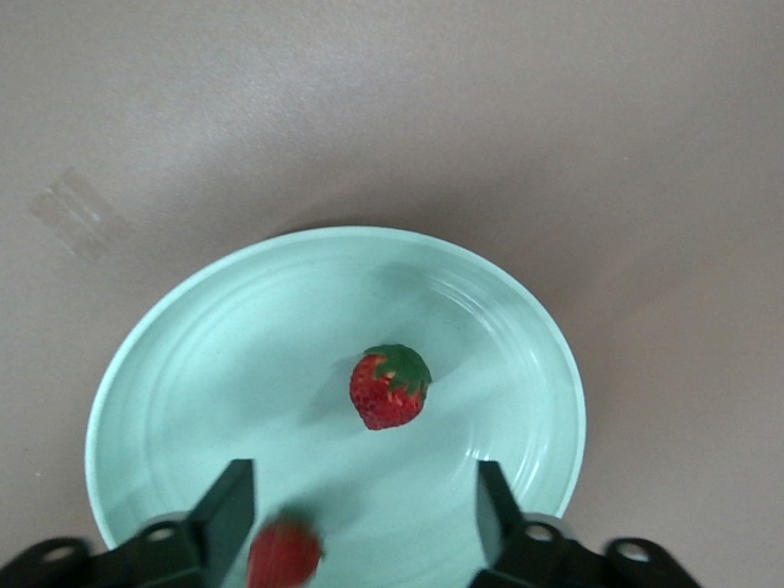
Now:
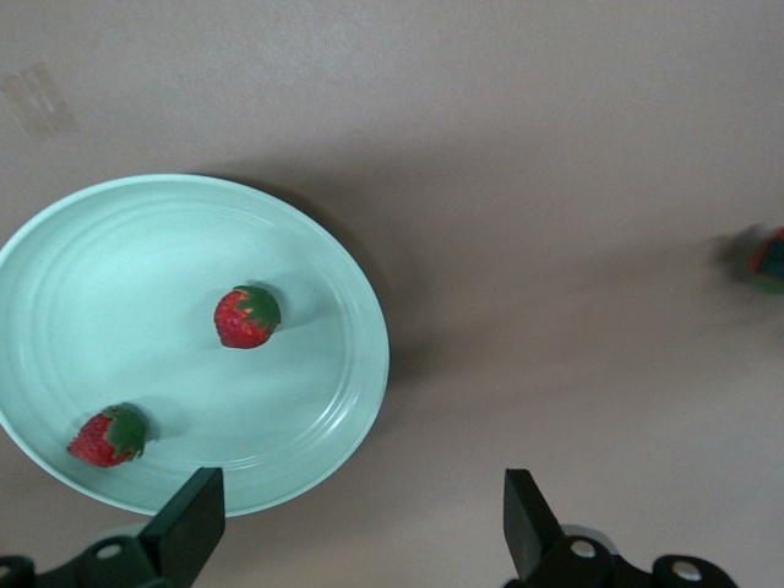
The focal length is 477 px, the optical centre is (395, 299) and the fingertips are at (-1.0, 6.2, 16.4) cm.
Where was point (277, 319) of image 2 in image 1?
[426, 375]
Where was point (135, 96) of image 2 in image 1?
[183, 167]
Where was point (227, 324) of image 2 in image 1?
[368, 399]
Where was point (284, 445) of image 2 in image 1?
[472, 520]
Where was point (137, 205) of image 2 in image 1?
[226, 295]
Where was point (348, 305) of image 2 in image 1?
[502, 330]
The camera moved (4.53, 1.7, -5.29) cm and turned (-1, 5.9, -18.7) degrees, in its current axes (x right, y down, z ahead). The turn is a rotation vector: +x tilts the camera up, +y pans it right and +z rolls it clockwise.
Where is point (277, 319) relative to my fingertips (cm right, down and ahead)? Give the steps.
In image 1: (426, 375)
Lens distortion: small
Corrected for the turn = (426, 375) rotated by (1, -5.9, 18.7) degrees = (353, 365)
Parallax in x = 353 - 277 = 76 px
Pixels from centre = 353 - 395 = -42 px
Depth = (focal length * move right - pixels from centre * move ahead) / parallax = (477 * 4.53 - (-42) * (-5.29)) / 76 = (2160.81 - 222.18) / 76 = 1938.63 / 76 = 25.5 cm
Right of the camera = (x - centre x) * depth / focal length = (277 - 395) * 25.5 / 477 = -6.3 cm
Down from the camera = (y - centre y) * depth / focal length = (319 - 299) * 25.5 / 477 = 1.1 cm
From the fingertips = (right, down, depth) - fingertips = (-6.3, 1.1, 25.5) - (-1.0, 6.2, 16.4) = (-5.3, -5.1, 9.1) cm
Between the fingers? no
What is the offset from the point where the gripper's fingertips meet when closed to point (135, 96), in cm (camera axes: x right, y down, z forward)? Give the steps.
In image 1: (183, 167)
Lens distortion: small
Corrected for the turn = (183, 167) rotated by (1, -5.9, 18.7) degrees = (180, 79)
Parallax in x = 180 - 135 = 45 px
Pixels from centre = 180 - 395 = -215 px
Depth = (focal length * move right - pixels from centre * move ahead) / parallax = (477 * 4.53 - (-215) * (-5.29)) / 45 = (2160.81 - 1137.35) / 45 = 1023.46 / 45 = 22.7 cm
Right of the camera: about -12.6 cm
Down from the camera: about -9.8 cm
From the fingertips = (right, down, depth) - fingertips = (-12.6, -9.8, 22.7) - (-1.0, 6.2, 16.4) = (-11.6, -16.0, 6.3) cm
Between the fingers? no
